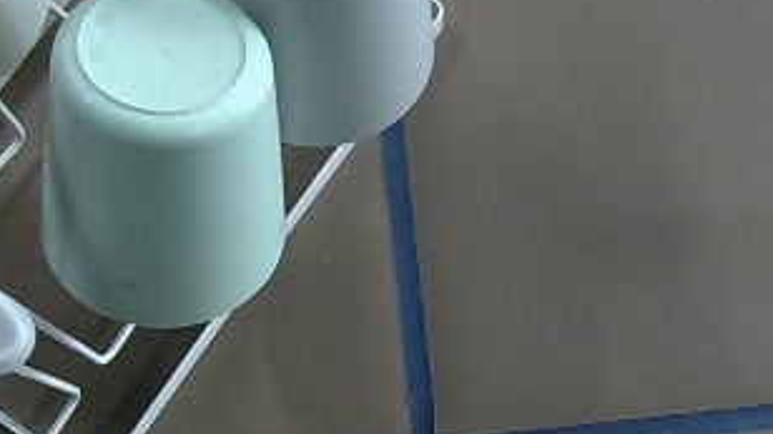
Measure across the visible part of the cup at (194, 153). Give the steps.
Physical size ≈ 6.2 cm
Endpoints: (46, 153), (279, 153)
Size in the image = 279 − 46 = 233 px
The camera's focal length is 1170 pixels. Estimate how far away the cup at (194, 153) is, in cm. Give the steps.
Depth = focal length × physical size ÷ size in the image = 1170 × 6.2 ÷ 233 = 31.1 cm
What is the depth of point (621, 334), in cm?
44.8
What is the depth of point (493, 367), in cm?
44.6
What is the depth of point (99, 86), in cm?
29.2
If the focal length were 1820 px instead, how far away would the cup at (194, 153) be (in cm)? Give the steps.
Depth = focal length × physical size ÷ size in the image = 1820 × 6.2 ÷ 233 = 48.4 cm
